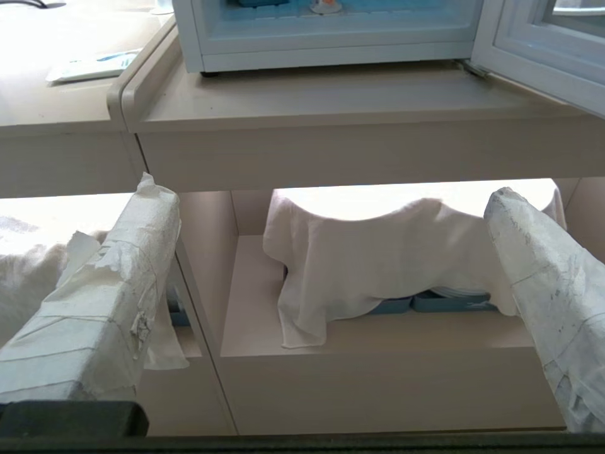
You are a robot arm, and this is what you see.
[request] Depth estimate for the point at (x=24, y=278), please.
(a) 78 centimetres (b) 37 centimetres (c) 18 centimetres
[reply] a
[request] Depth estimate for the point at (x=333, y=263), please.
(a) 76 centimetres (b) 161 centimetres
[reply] a
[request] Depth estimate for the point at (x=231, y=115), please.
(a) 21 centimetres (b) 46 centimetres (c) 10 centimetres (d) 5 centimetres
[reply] b
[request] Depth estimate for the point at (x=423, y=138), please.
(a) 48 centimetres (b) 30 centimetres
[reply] a
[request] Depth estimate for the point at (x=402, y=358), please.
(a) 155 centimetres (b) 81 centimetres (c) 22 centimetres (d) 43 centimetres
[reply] b
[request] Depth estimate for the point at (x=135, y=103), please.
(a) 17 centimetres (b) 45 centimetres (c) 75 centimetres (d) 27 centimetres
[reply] b
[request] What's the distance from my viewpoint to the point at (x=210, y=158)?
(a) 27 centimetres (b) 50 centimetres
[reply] b
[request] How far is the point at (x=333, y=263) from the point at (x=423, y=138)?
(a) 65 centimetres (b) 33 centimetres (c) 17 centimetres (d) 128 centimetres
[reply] b
